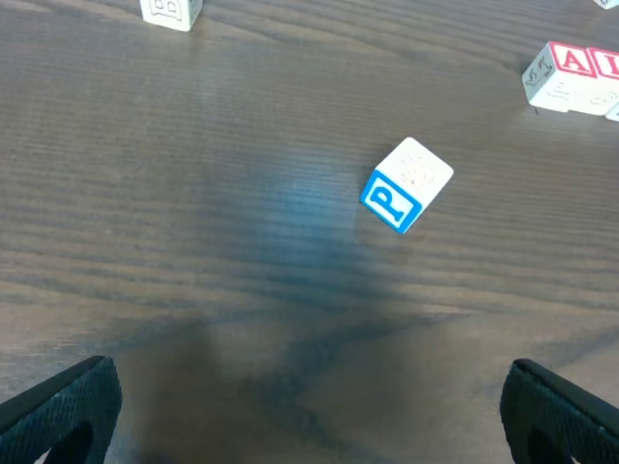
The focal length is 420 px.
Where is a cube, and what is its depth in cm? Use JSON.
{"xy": [412, 175], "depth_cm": 20.1}
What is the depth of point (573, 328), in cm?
21.2
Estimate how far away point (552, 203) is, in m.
0.250
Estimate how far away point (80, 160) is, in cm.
20.7
